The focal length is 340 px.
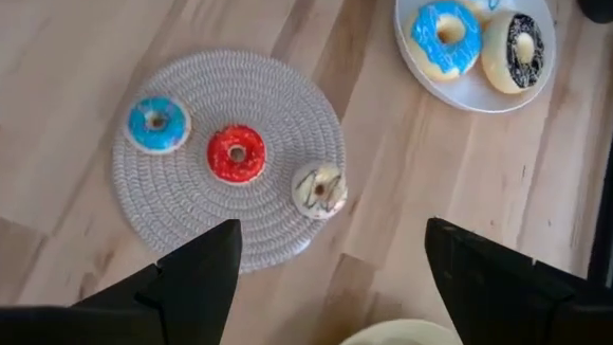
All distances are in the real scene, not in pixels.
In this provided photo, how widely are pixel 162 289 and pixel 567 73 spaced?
50.1cm

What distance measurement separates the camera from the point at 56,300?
9.87 inches

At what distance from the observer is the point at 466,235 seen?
0.295 feet

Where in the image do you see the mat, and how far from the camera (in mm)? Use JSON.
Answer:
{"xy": [280, 220], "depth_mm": 294}

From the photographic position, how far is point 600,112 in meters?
0.41

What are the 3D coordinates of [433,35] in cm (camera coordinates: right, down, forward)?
(12.3, -13.2, 33.1)

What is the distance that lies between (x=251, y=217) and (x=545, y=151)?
33.3cm

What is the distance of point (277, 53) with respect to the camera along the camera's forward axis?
32.4 centimetres

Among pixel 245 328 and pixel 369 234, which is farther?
pixel 369 234

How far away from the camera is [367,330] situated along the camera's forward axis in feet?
0.91

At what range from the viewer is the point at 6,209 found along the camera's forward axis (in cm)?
25.3

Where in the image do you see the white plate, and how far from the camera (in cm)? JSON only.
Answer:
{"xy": [468, 96], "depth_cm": 35.2}

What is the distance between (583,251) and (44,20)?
56.2cm

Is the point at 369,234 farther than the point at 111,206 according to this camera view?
Yes

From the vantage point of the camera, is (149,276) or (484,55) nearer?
(149,276)

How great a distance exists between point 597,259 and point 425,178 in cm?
21.1

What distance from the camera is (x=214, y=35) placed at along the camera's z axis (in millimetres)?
313

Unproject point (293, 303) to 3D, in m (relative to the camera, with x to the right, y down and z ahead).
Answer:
(-0.011, 0.110, 0.288)

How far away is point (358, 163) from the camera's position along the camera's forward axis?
324 millimetres
